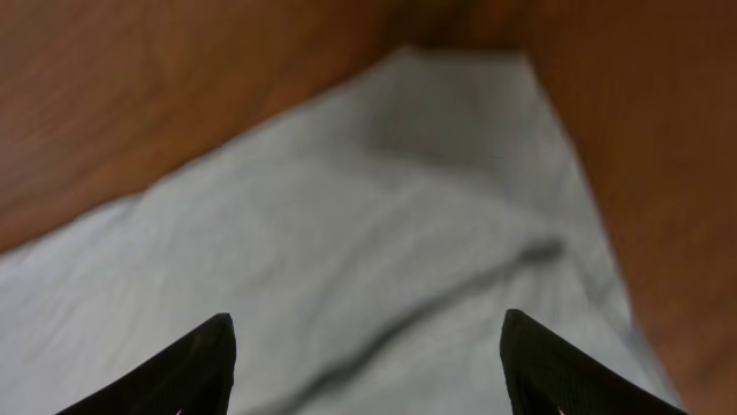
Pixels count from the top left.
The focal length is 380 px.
- From fingertips to the cloth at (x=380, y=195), what's the distance? Give it in mm. Format: JSON
- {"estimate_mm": 101}
